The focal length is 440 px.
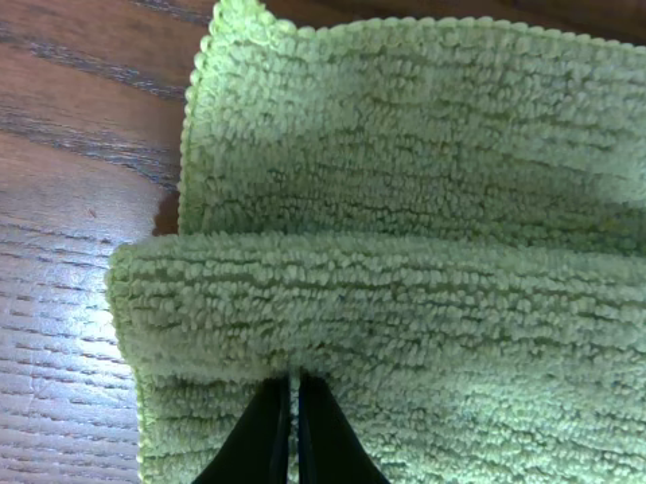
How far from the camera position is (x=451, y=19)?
0.079 m

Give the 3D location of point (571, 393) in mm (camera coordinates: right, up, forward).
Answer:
(51, -31, 94)

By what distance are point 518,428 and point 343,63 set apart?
8.3 centimetres

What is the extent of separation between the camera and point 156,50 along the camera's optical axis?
79 mm

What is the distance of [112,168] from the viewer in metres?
0.083

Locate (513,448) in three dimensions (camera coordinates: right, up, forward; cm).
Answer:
(4.1, -4.5, 9.8)

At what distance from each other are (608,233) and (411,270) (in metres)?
0.045

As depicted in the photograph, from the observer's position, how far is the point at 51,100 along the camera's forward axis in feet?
0.257

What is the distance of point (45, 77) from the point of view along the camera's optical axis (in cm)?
7.7

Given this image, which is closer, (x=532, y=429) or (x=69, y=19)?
(x=69, y=19)

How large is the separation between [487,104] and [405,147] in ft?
0.055

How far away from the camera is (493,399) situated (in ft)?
0.304

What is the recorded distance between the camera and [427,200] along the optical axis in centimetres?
8.6

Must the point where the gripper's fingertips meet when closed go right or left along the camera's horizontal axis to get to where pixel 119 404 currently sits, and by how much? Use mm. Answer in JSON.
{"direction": "left", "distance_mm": 38}

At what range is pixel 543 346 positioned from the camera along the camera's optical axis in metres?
0.088

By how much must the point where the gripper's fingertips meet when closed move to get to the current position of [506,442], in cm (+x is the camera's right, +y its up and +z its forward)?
(4.8, -1.0, 0.3)

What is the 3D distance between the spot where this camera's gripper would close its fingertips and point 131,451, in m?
0.040

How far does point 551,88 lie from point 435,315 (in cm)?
4.7

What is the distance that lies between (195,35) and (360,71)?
31 mm

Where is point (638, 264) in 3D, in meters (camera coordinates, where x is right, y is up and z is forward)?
(0.061, -0.004, 0.090)

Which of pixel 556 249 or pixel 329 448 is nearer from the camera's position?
pixel 329 448

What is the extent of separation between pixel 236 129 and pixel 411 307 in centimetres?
4.6

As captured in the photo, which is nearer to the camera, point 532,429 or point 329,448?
point 329,448

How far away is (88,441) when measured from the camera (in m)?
0.096
